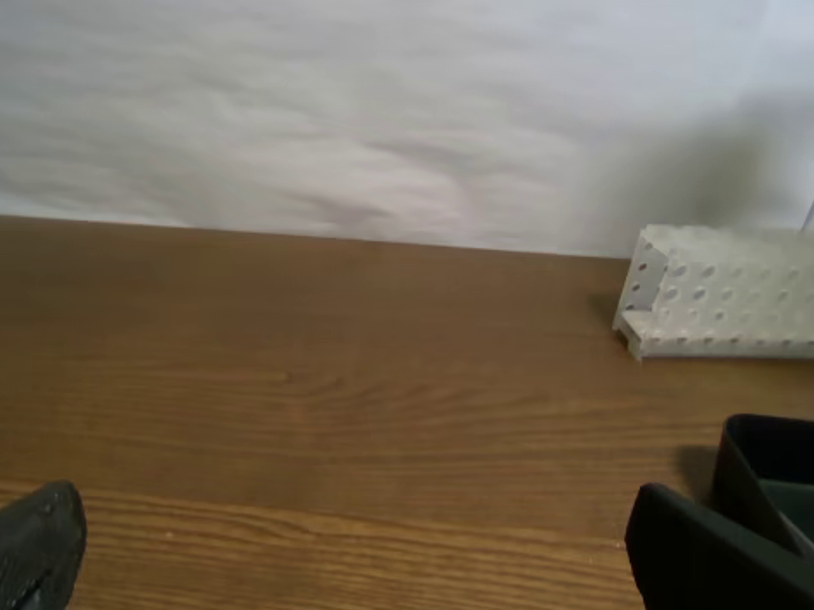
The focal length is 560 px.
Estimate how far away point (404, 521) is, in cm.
30.4
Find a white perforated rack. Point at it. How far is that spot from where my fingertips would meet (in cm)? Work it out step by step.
Where the fingertips would meet: at (353, 518), depth ≈ 9.6 cm
White perforated rack: at (737, 293), depth ≈ 42.3 cm
Ahead = object depth - fingertip depth = 42.3 - 9.6 = 32.7 cm
Right of the fingertips ≈ 29.4 cm
Down from the fingertips ≈ -4.9 cm
Straight-line distance = sqrt(ahead^2 + right^2 + down^2) = sqrt(32.7^2 + 29.4^2 + (-4.9)^2) = 44.2 cm
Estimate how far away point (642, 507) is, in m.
0.091
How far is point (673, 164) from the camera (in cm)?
56.6
